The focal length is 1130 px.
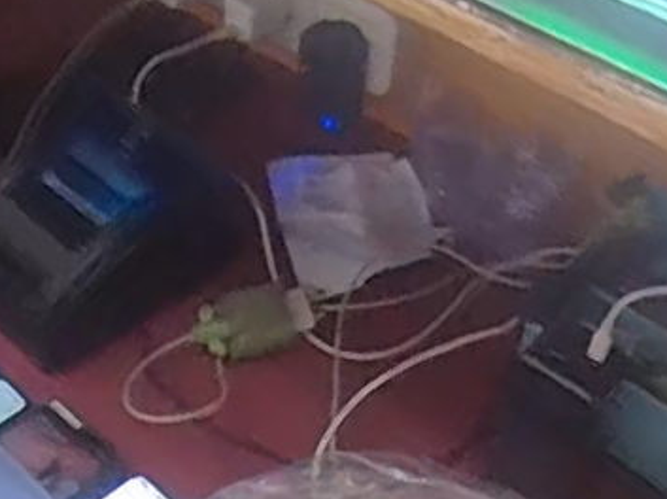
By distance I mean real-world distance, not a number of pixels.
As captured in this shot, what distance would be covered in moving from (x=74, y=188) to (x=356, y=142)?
23.6 centimetres

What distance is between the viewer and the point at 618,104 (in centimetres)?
34.1

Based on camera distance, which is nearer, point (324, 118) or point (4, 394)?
point (4, 394)

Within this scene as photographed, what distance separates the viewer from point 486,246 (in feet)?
2.779

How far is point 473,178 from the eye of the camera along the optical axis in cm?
86.7

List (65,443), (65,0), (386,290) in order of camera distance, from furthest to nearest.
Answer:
(65,0), (386,290), (65,443)

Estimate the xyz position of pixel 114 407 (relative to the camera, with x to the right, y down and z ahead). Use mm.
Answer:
(-144, 104, 743)

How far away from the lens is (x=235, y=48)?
0.895m

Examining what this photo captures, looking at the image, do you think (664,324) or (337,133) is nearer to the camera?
(664,324)

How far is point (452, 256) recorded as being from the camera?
85.3cm

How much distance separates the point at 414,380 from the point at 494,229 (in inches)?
5.85

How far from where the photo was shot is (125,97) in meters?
0.892

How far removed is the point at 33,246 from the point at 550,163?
38.2 centimetres

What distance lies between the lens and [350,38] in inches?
34.40

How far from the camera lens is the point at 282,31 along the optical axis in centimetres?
90.5

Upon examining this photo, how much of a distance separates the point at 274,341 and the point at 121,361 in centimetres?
10.8

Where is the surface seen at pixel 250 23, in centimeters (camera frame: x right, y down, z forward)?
(-6.6, -18.0, 90.5)

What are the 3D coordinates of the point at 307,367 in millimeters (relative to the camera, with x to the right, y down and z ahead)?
(-19, 83, 795)

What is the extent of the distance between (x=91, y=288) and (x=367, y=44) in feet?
0.939

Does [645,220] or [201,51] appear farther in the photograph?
[201,51]

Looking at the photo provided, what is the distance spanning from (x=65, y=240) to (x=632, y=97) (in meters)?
0.544

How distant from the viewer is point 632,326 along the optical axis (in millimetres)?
734

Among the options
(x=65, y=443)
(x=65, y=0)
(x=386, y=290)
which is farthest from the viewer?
(x=65, y=0)
